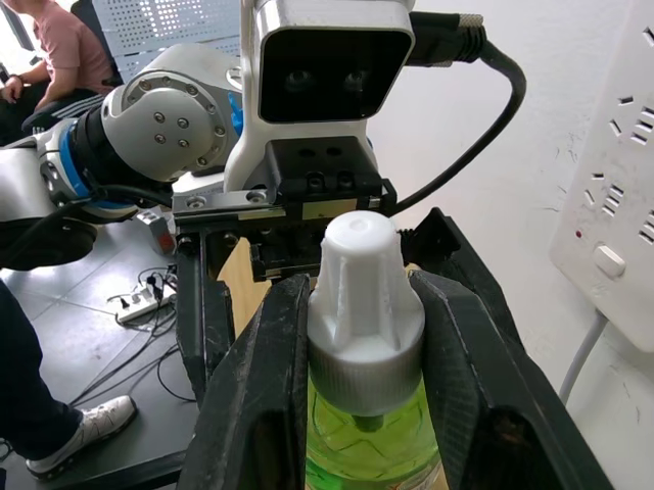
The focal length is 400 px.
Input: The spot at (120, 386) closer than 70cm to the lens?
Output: No.
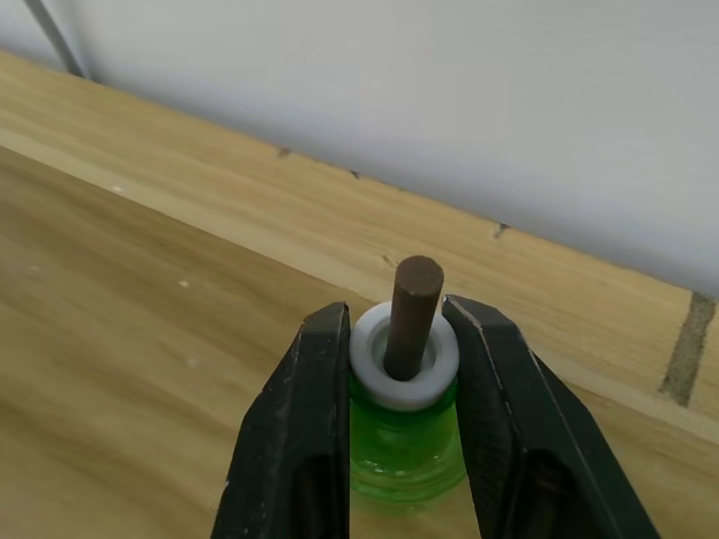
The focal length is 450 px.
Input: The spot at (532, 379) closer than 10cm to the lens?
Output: Yes.
